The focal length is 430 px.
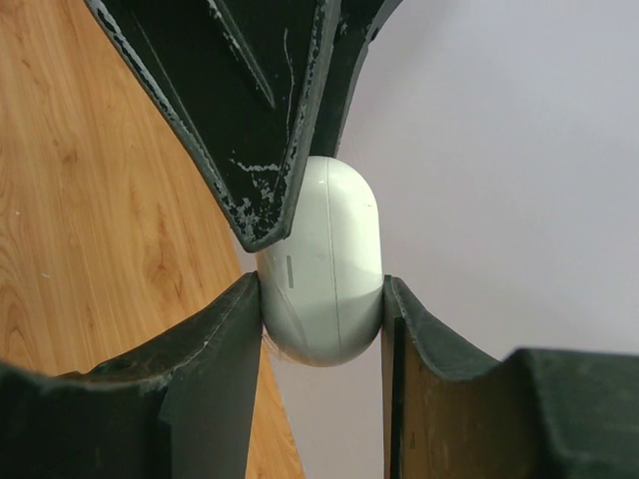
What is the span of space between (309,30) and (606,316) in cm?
49.4

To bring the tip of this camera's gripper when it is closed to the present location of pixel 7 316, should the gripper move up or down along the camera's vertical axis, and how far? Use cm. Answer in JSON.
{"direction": "down", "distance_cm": 4.9}

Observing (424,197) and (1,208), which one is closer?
(1,208)

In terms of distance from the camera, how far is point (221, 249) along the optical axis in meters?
0.65

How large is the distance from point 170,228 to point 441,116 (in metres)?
0.38

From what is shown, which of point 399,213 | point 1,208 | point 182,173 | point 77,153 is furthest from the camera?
point 182,173

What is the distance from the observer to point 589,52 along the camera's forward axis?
1.533ft

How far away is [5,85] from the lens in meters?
0.45

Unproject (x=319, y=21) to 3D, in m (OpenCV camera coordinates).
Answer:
(0.000, -0.051, 0.099)

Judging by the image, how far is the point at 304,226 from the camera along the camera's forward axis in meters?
0.12

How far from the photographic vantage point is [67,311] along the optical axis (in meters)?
0.41

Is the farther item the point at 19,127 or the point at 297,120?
the point at 19,127

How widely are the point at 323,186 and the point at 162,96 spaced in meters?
0.05

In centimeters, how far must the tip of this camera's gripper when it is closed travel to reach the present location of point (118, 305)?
38.4

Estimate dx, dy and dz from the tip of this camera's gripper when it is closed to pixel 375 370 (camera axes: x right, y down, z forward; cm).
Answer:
(7.7, 15.8, 42.1)

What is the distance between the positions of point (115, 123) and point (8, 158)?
16.0 centimetres

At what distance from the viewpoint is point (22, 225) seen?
0.41 meters

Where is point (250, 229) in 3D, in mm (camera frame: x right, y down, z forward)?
(-18, -3, 110)

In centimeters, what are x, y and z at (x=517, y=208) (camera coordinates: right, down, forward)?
(23.5, -3.7, 49.8)

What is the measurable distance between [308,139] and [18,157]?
0.44 meters

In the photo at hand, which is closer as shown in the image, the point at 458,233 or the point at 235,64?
the point at 235,64

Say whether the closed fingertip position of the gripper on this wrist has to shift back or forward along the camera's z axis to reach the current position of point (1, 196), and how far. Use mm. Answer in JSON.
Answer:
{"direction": "forward", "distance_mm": 254}

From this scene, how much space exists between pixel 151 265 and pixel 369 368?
310 mm

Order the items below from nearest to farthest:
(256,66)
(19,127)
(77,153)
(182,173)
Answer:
(256,66) → (19,127) → (77,153) → (182,173)

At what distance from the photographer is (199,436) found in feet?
0.28

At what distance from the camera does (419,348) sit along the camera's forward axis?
82 millimetres

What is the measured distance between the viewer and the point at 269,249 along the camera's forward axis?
0.421 feet
